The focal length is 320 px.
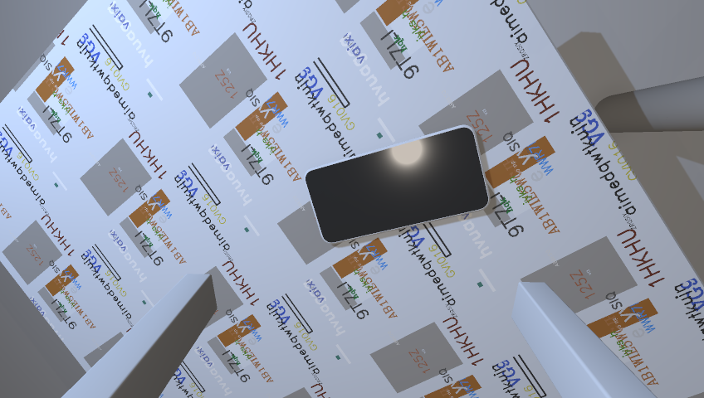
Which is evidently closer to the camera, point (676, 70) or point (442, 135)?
point (442, 135)

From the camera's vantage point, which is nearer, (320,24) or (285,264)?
(320,24)

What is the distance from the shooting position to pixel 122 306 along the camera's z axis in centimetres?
35.9

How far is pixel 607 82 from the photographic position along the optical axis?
0.764 m

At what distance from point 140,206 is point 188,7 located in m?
0.199

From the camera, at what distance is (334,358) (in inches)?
12.65

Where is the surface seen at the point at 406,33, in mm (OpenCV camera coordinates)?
(43, -132, 252)

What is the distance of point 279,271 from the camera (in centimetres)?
31.4

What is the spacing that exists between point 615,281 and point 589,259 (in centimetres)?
2.8

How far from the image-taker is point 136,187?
325mm

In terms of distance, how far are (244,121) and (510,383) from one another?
0.344 metres

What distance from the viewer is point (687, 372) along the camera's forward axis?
26.2 centimetres

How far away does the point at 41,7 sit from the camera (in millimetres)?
999

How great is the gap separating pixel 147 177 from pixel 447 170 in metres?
0.292

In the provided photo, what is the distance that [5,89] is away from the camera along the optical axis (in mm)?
1083

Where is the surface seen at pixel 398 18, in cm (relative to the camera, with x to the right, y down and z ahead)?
(3.7, -14.3, 25.1)

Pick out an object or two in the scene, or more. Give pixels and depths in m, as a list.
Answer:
- phone [399,186]: 0.268 m

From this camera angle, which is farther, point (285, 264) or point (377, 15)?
point (285, 264)
